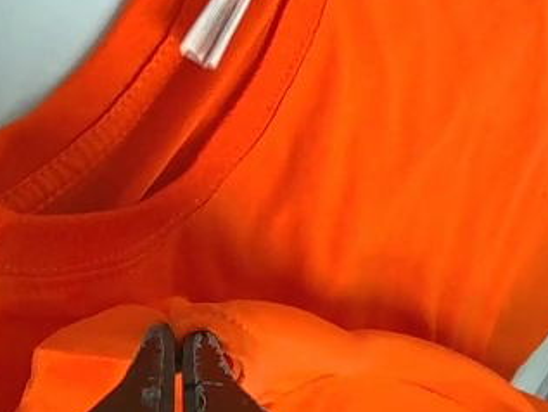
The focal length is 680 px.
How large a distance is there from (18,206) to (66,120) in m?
0.030

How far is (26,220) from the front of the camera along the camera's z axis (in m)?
0.197

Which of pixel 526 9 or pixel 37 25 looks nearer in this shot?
pixel 37 25

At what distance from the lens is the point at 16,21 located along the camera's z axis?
18.1 centimetres

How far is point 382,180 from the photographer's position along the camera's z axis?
0.319 meters

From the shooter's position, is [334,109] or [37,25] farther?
[334,109]

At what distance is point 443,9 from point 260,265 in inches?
5.35

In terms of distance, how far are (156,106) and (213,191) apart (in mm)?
44

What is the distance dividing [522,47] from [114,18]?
0.230 m

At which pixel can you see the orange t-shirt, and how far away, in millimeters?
(389, 134), 311 millimeters

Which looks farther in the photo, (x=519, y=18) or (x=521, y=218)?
(x=521, y=218)

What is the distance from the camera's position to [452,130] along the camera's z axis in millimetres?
342

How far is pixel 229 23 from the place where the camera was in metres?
0.216

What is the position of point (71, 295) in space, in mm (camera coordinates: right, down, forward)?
(-67, 29, 215)

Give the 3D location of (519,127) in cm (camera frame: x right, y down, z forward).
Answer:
(13.2, -4.2, 38.9)

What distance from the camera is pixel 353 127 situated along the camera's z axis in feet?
0.964

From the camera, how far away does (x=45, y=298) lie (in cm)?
20.8

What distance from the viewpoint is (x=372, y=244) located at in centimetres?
34.0
